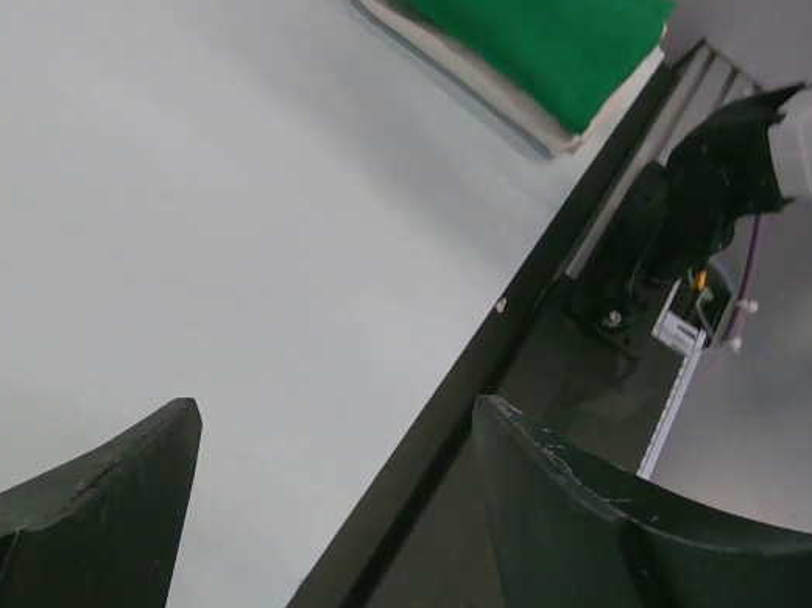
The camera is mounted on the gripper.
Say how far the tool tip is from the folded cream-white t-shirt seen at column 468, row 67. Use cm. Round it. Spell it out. Forty-four centimetres
